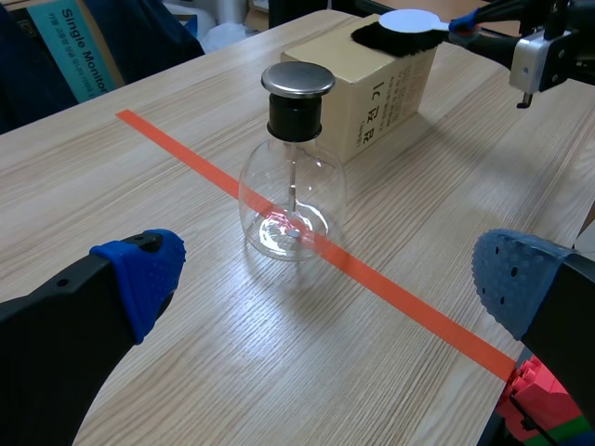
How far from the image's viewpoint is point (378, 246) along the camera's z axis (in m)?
0.345

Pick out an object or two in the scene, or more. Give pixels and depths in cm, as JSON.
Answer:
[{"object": "thin rod", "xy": [292, 181], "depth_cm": 27.9}]

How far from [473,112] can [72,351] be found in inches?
21.67

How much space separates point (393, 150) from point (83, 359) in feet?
1.375

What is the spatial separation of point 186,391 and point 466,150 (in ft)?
1.323

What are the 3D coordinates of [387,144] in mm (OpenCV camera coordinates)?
(106, -107, 451)

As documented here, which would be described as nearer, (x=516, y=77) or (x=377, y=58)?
(x=516, y=77)

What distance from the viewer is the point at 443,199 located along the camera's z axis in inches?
15.37

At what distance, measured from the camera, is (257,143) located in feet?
1.462

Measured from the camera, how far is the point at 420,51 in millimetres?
410

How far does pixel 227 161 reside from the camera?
0.423m

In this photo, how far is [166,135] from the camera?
0.455 meters

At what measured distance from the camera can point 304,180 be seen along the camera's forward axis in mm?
280

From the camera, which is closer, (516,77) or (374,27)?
(516,77)

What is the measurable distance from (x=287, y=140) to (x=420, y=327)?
17.9cm

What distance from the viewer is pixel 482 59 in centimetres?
61.6

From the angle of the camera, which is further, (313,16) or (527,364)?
(313,16)

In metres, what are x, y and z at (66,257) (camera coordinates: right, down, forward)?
(-0.213, 0.025, 0.330)
